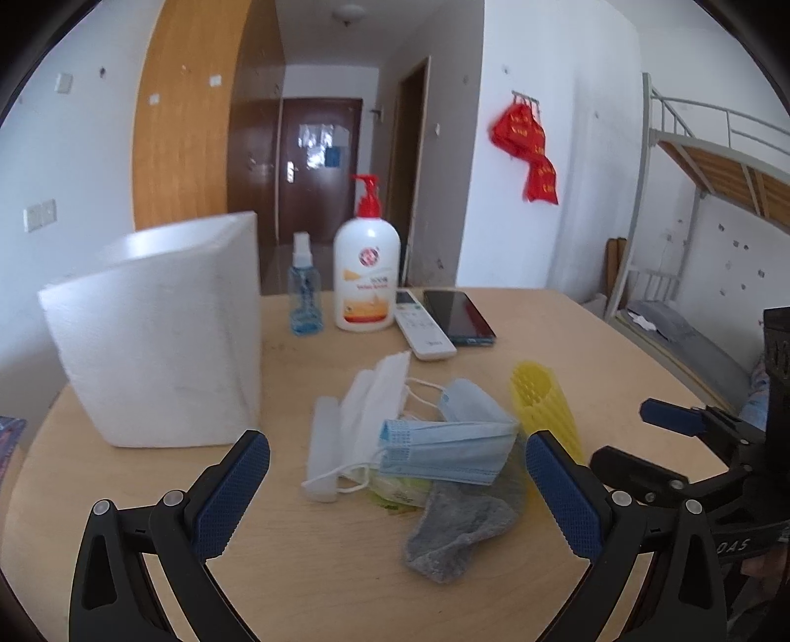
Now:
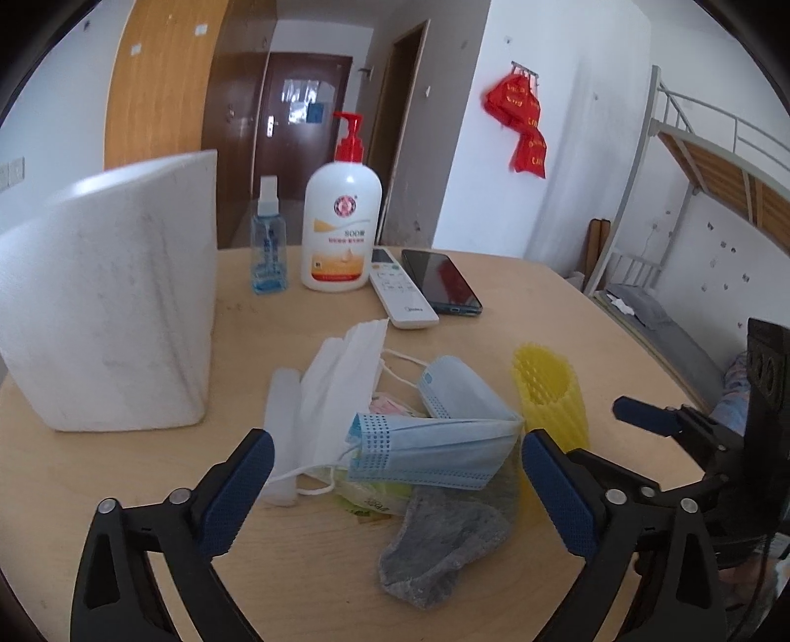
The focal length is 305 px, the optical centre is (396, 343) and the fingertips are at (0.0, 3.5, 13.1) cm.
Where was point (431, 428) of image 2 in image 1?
[442, 428]
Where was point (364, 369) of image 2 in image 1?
[391, 392]
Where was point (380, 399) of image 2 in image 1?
[406, 416]
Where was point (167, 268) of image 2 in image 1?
[234, 313]
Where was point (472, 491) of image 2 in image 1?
[482, 486]
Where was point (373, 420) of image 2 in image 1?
[397, 423]
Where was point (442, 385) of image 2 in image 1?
[456, 403]
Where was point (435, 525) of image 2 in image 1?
[451, 513]
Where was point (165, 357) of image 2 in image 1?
[231, 384]
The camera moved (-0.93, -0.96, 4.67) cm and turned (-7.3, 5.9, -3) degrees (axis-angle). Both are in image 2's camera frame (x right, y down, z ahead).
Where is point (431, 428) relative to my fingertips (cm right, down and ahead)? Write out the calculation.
In image 1: (442, 428)
Lens distortion: small
Corrected for the turn = (442, 428) rotated by (7.3, -5.9, 3) degrees = (406, 388)
Disparity in y = 388 − 428 = -40 px
Pixels from centre = 388 − 343 = 45 px
Depth = (focal length × move down − pixels from centre × move ahead) / disparity = (305 × (-0.96) − 45 × 4.67) / (-40) = (-292.8 − 210.15) / (-40) = -502.95 / (-40) = 12.6 cm
Right of the camera = (x − centre x) × depth / focal length = (431 − 396) × 12.6 / 305 = 1.4 cm
Down from the camera = (y − centre y) × depth / focal length = (428 − 343) × 12.6 / 305 = 3.5 cm
From the fingertips = (right, down, depth) − fingertips = (1.4, 3.5, 12.6) − (0.0, 3.5, 13.1) = (1.4, 0.0, -0.5) cm
Between the fingers? yes
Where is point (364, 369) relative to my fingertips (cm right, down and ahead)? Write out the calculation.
In image 1: (391, 392)
Lens distortion: small
Corrected for the turn = (391, 392) rotated by (7.3, -5.9, 3) degrees = (358, 352)
Disparity in y = 352 − 369 = -17 px
Pixels from centre = 352 − 343 = 9 px
Depth = (focal length × move down − pixels from centre × move ahead) / disparity = (305 × (-0.96) − 9 × 4.67) / (-17) = (-292.8 − 42.03) / (-17) = -334.83 / (-17) = 19.7 cm
Right of the camera = (x − centre x) × depth / focal length = (364 − 396) × 19.7 / 305 = -2.1 cm
Down from the camera = (y − centre y) × depth / focal length = (369 − 343) × 19.7 / 305 = 1.7 cm
From the fingertips = (right, down, depth) − fingertips = (-2.1, 1.7, 19.7) − (0.0, 3.5, 13.1) = (-2.1, -1.8, 6.6) cm
Between the fingers? no
